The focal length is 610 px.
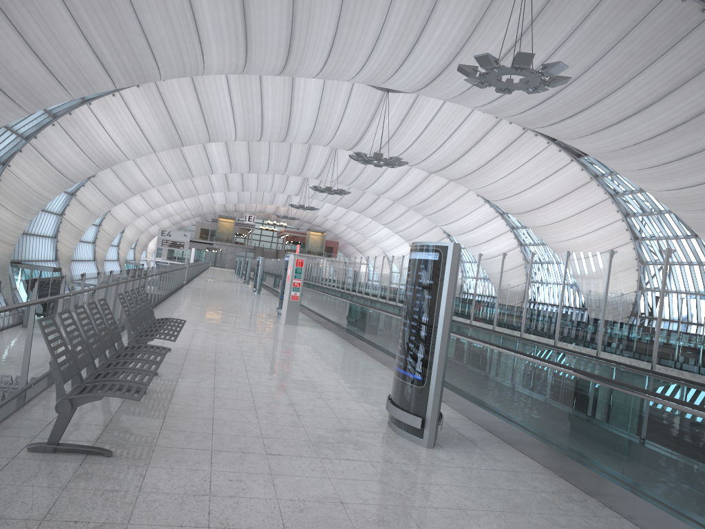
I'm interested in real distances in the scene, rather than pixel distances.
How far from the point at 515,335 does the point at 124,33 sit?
72.6 feet

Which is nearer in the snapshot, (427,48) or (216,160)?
(427,48)

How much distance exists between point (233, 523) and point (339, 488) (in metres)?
0.99

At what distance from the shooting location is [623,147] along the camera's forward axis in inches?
1306

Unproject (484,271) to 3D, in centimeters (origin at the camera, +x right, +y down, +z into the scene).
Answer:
(239, 12, 1106)

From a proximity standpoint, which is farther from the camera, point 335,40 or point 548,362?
point 335,40

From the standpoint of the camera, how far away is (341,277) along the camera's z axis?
2360 centimetres

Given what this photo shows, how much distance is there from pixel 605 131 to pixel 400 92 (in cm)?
1421

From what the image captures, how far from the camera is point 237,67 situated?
3010 cm

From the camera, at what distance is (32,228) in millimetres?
51174

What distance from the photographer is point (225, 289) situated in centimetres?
3094

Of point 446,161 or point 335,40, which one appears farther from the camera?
point 446,161

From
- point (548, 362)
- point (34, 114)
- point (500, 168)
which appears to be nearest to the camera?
point (548, 362)

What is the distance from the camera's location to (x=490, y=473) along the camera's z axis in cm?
501

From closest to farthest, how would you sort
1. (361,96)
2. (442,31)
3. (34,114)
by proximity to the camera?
(442,31)
(34,114)
(361,96)

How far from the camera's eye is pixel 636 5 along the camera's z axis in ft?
80.9

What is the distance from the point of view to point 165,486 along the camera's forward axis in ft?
12.4

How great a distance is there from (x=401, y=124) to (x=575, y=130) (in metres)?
14.3

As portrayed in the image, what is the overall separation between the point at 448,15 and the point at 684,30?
979 cm

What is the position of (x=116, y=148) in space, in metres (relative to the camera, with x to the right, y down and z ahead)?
(-16.64, -8.19, 43.08)

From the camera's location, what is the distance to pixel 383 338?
11.4 meters

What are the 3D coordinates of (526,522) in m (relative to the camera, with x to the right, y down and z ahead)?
(1.14, 1.69, 4.01)

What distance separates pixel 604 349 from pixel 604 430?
9.09 ft
